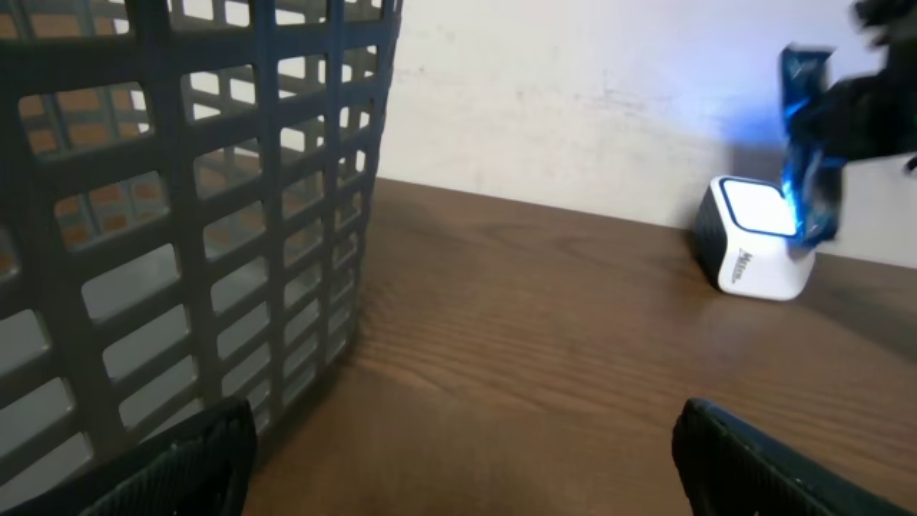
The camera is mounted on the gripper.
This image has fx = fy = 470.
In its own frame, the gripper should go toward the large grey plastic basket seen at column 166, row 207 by 7.9 centimetres to the left and 3.0 centimetres up.
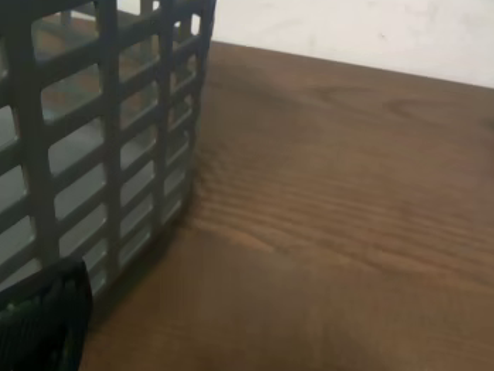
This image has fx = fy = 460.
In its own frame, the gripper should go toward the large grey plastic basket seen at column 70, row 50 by 7.1 centimetres to the left and 2.9 centimetres up.
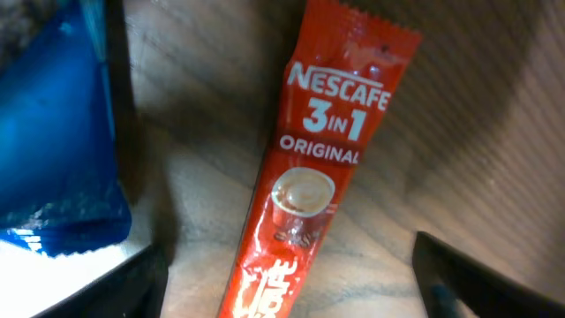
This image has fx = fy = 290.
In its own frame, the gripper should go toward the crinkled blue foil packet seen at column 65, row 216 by 4.9 centimetres to the left and 3.2 centimetres up.
